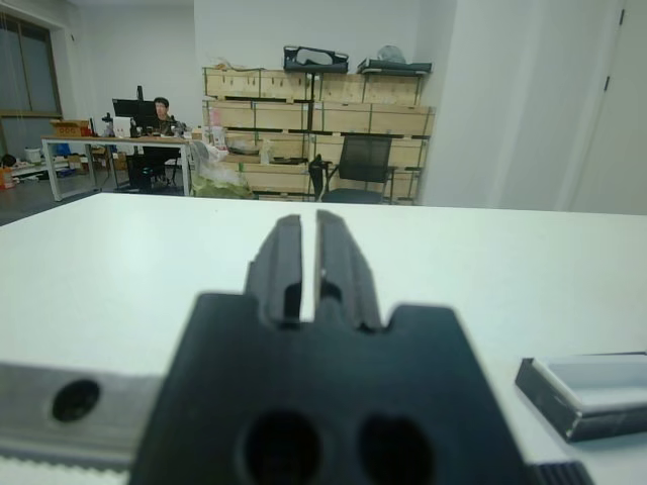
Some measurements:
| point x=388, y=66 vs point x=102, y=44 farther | point x=102, y=44 |
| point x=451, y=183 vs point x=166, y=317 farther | point x=451, y=183 |
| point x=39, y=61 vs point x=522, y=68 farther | point x=39, y=61 |
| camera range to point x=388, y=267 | 40 centimetres |
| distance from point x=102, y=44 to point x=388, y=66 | 384 centimetres |
